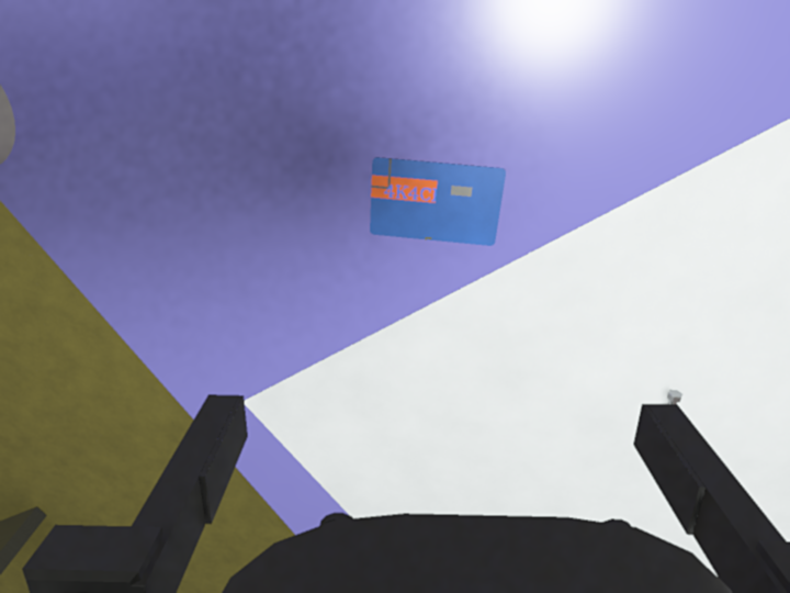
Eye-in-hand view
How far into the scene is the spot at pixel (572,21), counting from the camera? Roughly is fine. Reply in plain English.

316 millimetres from the camera.

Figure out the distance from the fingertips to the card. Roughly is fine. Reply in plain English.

It measures 262 millimetres.

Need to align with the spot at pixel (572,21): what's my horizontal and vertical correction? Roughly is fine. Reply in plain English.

Move 85 millimetres to the right and 96 millimetres up.

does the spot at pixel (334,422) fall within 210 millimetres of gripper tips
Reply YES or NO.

NO

